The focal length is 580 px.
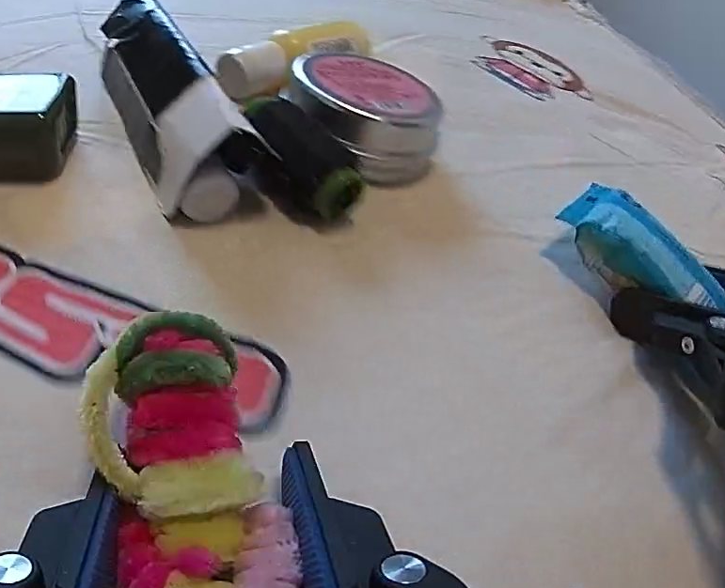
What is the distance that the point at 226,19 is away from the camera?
31.6 centimetres

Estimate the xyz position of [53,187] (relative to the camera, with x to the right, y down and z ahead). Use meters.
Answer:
(-0.102, -0.037, 0.172)

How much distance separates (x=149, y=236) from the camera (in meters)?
0.17

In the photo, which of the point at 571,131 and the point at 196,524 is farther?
the point at 571,131

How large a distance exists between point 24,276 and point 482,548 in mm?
142

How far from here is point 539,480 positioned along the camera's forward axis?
147mm

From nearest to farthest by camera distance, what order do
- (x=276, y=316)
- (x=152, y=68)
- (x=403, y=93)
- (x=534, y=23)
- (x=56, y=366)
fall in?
1. (x=56, y=366)
2. (x=276, y=316)
3. (x=152, y=68)
4. (x=403, y=93)
5. (x=534, y=23)

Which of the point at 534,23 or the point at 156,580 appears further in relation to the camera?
the point at 534,23

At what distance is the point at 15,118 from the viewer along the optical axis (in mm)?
157

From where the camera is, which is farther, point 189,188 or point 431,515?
point 189,188

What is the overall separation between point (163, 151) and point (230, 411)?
10.1cm

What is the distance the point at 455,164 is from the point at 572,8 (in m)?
0.52

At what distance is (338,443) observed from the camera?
13.7cm

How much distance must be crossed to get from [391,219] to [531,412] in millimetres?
86

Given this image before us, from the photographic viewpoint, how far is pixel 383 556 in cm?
8.6

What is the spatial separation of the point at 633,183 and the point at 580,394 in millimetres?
185

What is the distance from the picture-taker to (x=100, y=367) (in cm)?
10.1

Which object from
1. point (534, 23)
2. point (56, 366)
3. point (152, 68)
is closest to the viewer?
point (56, 366)

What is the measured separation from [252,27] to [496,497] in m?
0.29

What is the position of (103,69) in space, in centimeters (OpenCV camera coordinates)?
(-11.0, -10.2, 22.6)

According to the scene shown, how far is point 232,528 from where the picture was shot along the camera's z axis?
97 mm

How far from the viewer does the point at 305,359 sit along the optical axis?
153 mm

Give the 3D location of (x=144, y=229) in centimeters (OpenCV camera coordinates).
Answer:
(-6.7, -2.1, 17.0)
